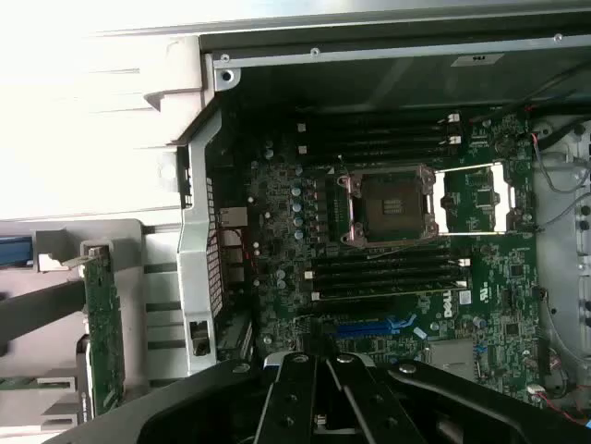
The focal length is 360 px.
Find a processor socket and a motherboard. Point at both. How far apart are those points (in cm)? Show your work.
Processor socket: at (389, 201), depth ≈ 35.0 cm
Motherboard: at (379, 231), depth ≈ 35.1 cm
Difference in the image plane ≈ 3.1 cm
Depth difference = 35.1 − 35.0 = 0.1 cm
Distance = √(difference in the image plane² + depth difference²) = √(3.1² + 0.1²) = 3.1 cm
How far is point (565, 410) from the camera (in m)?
0.361
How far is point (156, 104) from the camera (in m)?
0.215
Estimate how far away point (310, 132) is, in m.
0.339
